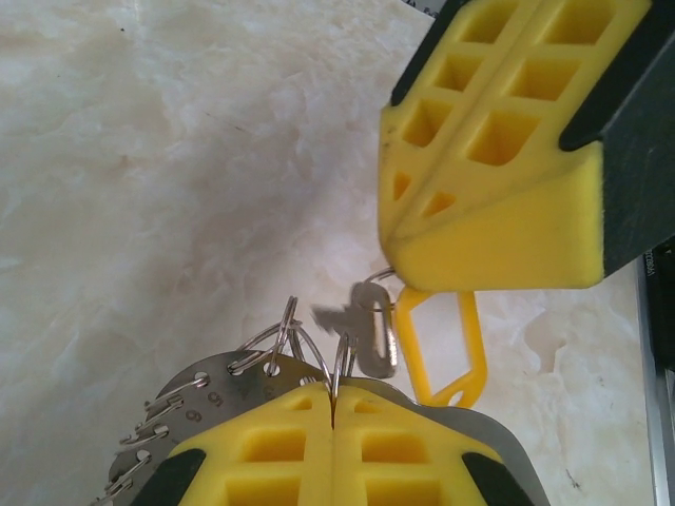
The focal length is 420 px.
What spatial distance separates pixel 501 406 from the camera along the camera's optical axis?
0.232 m

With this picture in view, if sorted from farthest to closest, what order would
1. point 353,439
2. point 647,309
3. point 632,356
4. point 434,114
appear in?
point 647,309, point 632,356, point 434,114, point 353,439

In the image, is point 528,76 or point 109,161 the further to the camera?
point 109,161

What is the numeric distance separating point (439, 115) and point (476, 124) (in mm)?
13

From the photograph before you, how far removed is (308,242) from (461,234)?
0.185 meters

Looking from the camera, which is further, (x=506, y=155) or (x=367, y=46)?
(x=367, y=46)

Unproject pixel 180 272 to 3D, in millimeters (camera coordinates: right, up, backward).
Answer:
(-81, -9, -223)

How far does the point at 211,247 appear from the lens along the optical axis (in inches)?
9.32

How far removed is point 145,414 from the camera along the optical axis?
0.182m

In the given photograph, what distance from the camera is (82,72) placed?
11.11 inches

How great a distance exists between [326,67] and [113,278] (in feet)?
0.844

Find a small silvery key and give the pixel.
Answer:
(372, 322)

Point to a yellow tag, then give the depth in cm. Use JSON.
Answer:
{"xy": [443, 339], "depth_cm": 24.3}

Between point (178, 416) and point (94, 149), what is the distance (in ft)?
0.665

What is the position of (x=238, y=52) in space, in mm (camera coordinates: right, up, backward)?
(-76, 169, -341)

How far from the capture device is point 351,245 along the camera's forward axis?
26.5 cm

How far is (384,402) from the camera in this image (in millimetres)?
82

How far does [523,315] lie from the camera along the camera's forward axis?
0.272 metres

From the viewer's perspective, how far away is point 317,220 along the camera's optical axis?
268 millimetres
